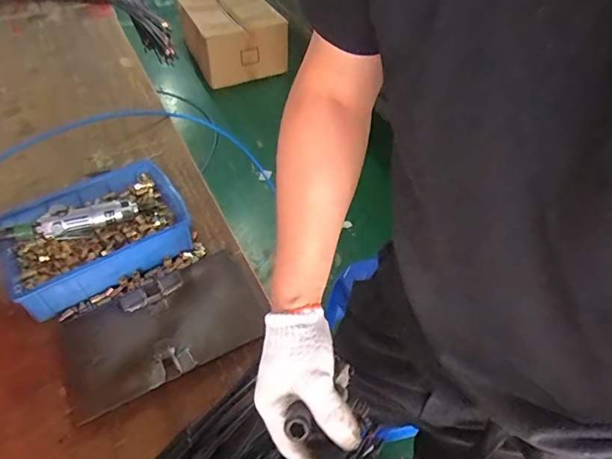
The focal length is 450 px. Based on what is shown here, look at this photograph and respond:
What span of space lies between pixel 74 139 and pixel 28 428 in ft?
2.057

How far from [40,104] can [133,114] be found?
1.181 feet

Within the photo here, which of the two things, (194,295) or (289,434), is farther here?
(194,295)

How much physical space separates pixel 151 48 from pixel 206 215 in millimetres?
1572

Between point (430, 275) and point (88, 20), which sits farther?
point (88, 20)

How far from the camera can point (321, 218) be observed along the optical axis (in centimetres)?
45.1

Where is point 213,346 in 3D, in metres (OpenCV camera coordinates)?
(-0.136, 0.171, 0.650)

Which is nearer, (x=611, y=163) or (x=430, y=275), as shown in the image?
(x=611, y=163)

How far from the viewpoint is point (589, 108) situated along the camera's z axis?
22.6cm

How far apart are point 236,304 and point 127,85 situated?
0.836 meters

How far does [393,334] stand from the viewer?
599 millimetres

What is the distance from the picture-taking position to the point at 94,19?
1524 mm

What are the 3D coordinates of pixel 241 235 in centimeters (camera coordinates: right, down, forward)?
(-26.1, 2.6, 177.6)

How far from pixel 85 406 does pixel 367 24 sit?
22.73 inches

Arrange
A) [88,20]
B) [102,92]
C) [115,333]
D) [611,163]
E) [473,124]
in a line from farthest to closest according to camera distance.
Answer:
[88,20], [102,92], [115,333], [473,124], [611,163]

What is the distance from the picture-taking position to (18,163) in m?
0.894

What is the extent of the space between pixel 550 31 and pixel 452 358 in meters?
0.281

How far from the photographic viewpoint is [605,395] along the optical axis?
1.007 feet

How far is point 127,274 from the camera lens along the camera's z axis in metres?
0.725

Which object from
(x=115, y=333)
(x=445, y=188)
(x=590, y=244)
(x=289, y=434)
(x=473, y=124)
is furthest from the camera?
(x=115, y=333)

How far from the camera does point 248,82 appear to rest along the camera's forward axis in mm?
2569

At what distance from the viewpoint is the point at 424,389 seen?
53.9cm

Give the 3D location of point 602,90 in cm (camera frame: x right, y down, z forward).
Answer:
(13.7, -6.4, 21.8)
